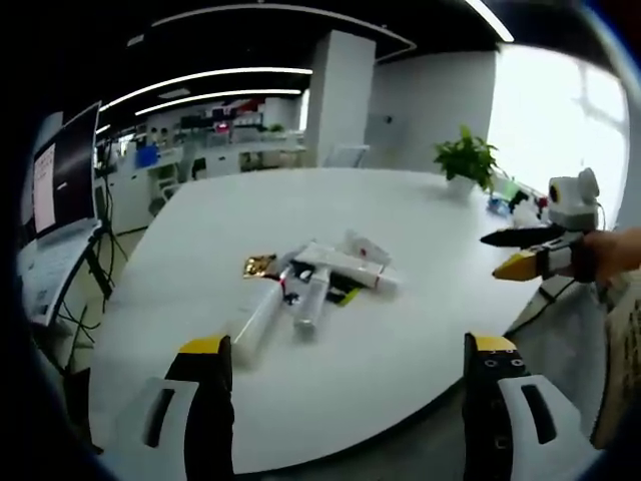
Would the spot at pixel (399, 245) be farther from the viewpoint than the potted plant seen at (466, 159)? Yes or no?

no

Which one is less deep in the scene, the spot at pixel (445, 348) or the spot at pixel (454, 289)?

the spot at pixel (445, 348)

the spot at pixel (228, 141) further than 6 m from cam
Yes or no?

no

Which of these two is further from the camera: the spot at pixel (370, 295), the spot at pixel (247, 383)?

the spot at pixel (370, 295)

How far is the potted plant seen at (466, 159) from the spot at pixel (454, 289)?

about 0.812 m

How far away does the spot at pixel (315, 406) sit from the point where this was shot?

about 0.177 m

